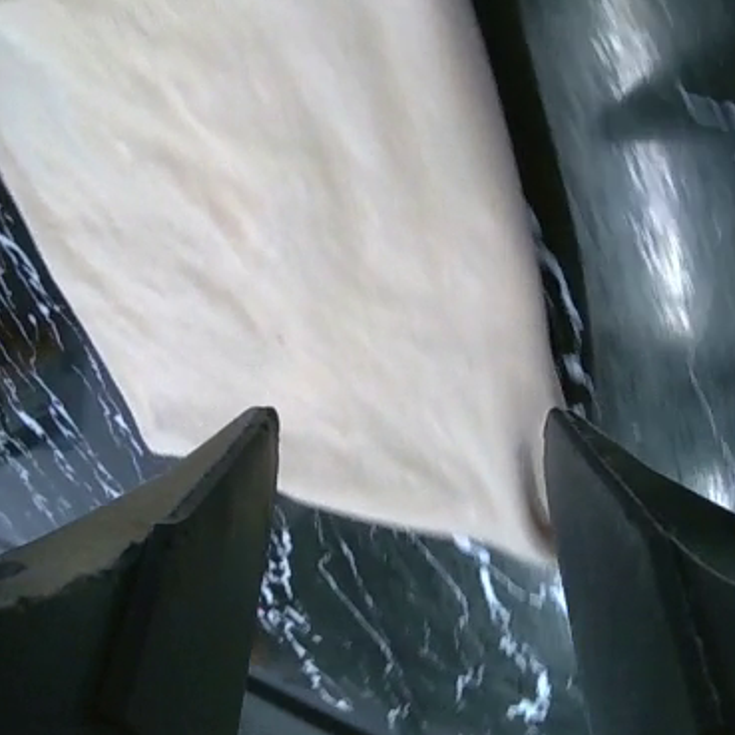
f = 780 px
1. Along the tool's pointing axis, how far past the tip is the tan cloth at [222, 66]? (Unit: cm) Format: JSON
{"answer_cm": 11.3}
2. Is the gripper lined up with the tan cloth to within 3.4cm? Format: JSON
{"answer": false}
